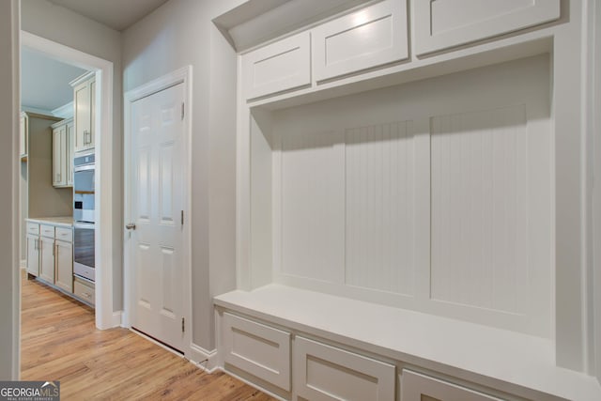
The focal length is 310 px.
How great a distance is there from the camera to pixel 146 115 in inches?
102

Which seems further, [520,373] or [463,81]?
[463,81]

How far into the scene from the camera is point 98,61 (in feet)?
8.76

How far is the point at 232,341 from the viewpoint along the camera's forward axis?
2027 millimetres

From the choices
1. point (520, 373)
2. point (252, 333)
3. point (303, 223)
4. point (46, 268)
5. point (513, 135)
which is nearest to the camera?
point (520, 373)

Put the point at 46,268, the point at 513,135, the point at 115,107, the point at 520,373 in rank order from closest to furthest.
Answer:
the point at 520,373 → the point at 513,135 → the point at 115,107 → the point at 46,268

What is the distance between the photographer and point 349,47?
5.77 ft

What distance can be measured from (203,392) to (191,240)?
961mm

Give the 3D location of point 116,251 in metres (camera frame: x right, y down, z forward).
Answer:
(-1.66, 0.46, 2.79)

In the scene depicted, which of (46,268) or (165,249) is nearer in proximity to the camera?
(165,249)

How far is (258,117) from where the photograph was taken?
7.44 feet

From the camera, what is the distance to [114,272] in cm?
278

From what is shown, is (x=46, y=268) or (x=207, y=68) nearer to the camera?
(x=207, y=68)

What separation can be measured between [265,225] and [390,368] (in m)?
1.29

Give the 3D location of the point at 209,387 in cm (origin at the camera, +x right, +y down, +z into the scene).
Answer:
(-57, 117, 192)

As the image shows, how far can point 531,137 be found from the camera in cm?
149

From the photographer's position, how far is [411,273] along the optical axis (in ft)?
5.95

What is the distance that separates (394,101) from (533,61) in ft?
2.21

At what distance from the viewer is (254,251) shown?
7.42 feet

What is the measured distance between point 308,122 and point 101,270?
2.22m

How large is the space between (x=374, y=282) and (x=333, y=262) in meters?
0.31

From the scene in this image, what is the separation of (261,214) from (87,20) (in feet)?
7.33

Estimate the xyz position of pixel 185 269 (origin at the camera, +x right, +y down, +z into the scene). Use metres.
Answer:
(-0.84, 0.51, 2.25)
